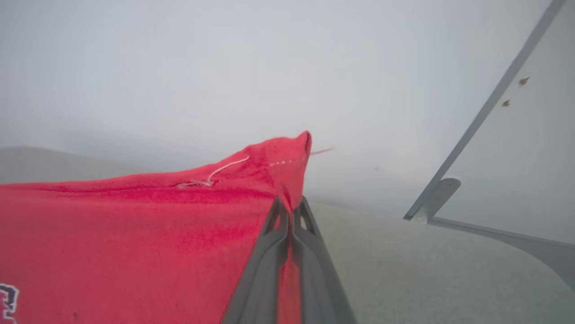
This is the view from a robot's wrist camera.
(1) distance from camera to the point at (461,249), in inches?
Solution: 10.6in or so.
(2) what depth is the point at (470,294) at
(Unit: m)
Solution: Looks like 0.238m.
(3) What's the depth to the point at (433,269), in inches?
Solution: 10.1in, roughly.
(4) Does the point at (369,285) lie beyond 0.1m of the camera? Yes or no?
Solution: yes
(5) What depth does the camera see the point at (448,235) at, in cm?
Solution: I'd estimate 28.2cm.
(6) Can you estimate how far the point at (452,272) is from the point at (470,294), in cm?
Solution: Somewhere around 2.6cm.
